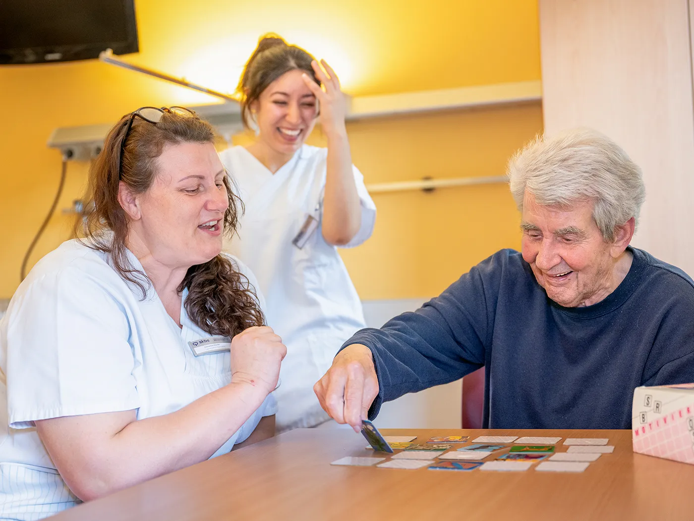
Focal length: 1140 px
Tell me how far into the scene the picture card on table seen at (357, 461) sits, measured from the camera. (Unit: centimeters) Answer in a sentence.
The depth of the picture card on table seen at (357, 461) is 185.5 cm.
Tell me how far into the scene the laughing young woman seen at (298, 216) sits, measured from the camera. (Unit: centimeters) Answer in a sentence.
The depth of the laughing young woman seen at (298, 216) is 274.9 cm.
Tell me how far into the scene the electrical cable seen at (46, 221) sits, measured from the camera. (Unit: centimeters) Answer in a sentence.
The depth of the electrical cable seen at (46, 221) is 404.5 cm.
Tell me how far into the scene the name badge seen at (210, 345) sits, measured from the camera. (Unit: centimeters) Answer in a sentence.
The depth of the name badge seen at (210, 345) is 216.1 cm.
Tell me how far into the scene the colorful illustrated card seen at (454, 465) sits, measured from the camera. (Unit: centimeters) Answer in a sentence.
The depth of the colorful illustrated card seen at (454, 465) is 179.9 cm.
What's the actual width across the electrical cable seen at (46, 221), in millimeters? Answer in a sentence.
The estimated width of the electrical cable seen at (46, 221) is 11 mm.
